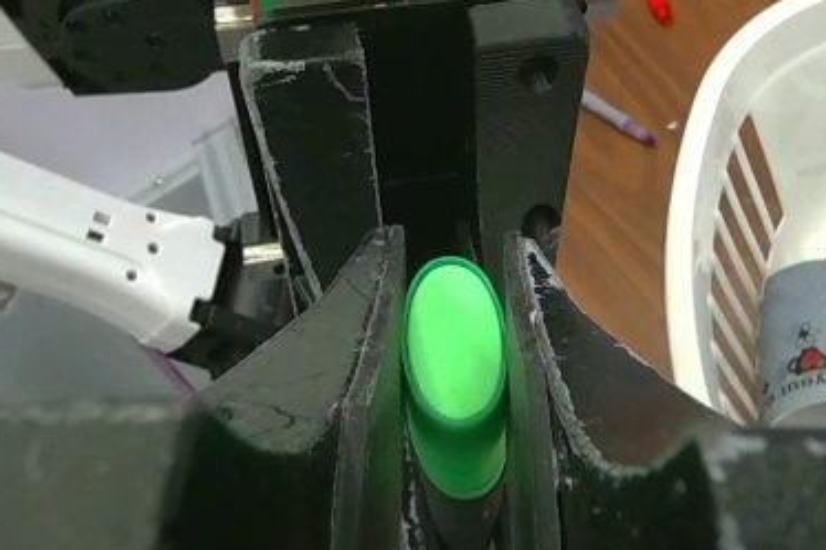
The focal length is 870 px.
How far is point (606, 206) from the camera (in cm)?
58.8
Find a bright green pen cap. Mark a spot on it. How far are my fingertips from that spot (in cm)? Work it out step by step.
Where the fingertips would meet: at (455, 255), depth: about 14.9 cm
Bright green pen cap: at (453, 341), depth: about 12.0 cm
Ahead = object depth - fingertip depth = 12.0 - 14.9 = -2.9 cm
Right of the fingertips: about 0.0 cm
Down from the fingertips: about 0.8 cm
Straight-line distance = sqrt(ahead^2 + right^2 + down^2) = sqrt((-2.9)^2 + 0.0^2 + 0.8^2) = 3.0 cm
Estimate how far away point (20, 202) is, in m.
0.421
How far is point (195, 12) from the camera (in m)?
0.241
